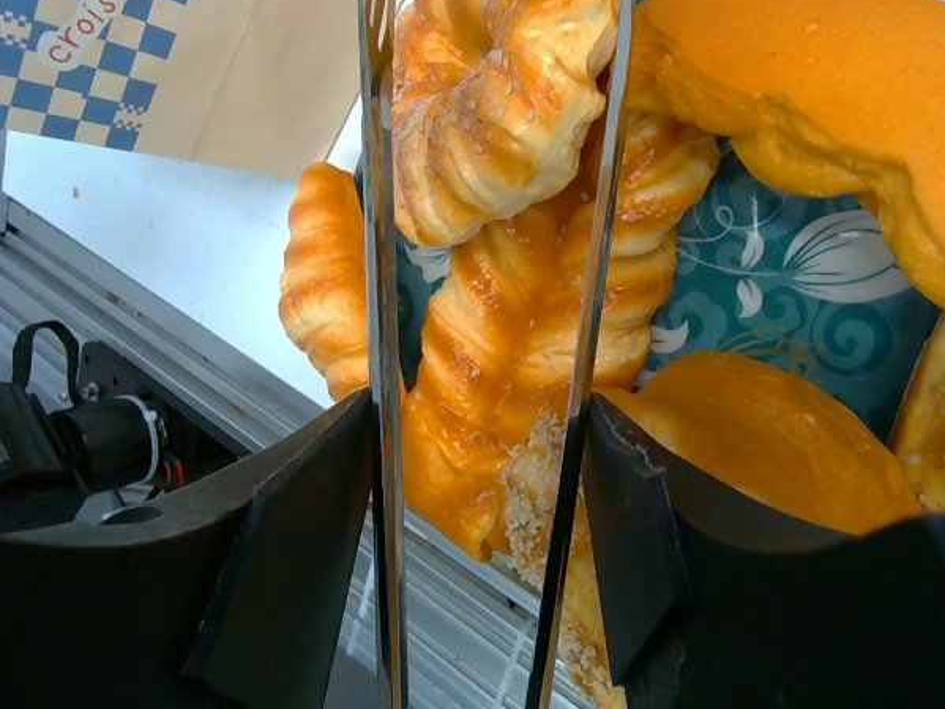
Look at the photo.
If a robot mixed up left and right and fetched what it thought was the left one of the braided loaf and the croissant in this image, which would it bring, the braided loaf or the croissant?
=> The braided loaf
If the arm is centered on the orange bun and needs to be centered on the braided loaf, does it move left or right in the camera view?
=> Left
Starting a slow upward pan at the bottom of the picture, which would a viewer see before the other: the orange bun or the braided loaf?
=> The braided loaf
Someone behind the camera has a finger on the orange bun. Should I tell them to slide it left or right to reach the croissant?
=> Left
To make 'the croissant is ___ the camera than the orange bun' true, which would you put in the blank, closer to or farther from?
=> Farther from
